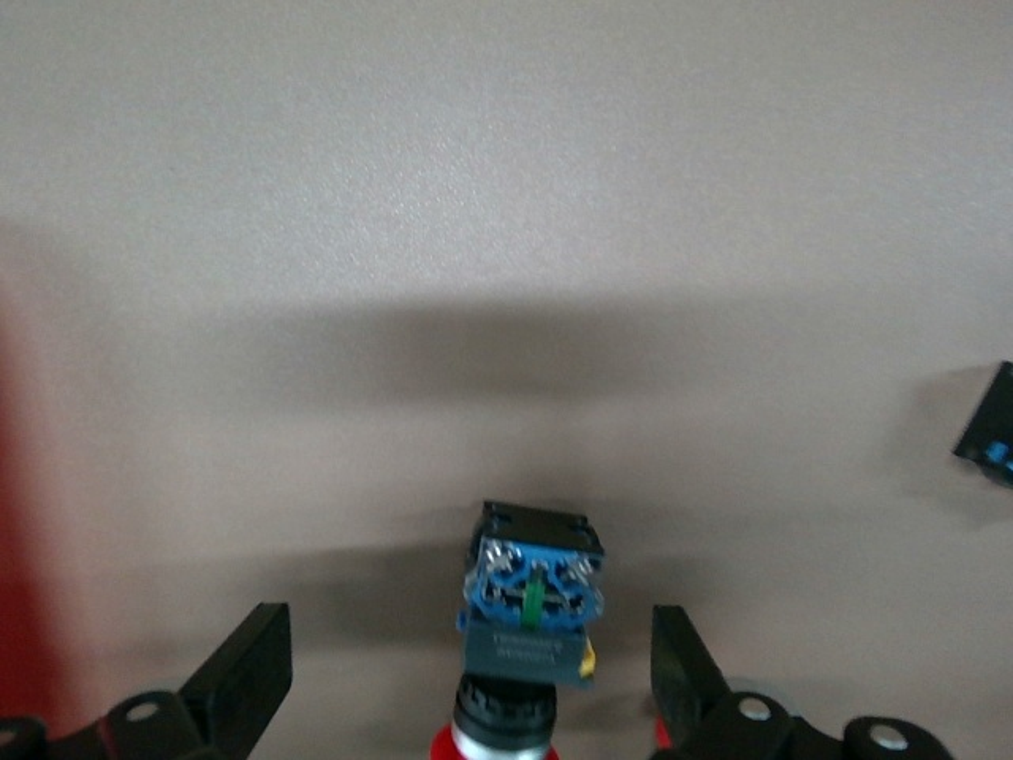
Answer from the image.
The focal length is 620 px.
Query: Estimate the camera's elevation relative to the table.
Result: It's 17.5 cm up.
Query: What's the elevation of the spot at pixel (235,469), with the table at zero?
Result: Its height is 0.0 cm.
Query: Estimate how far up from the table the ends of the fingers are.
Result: The tips are 2.4 cm up.
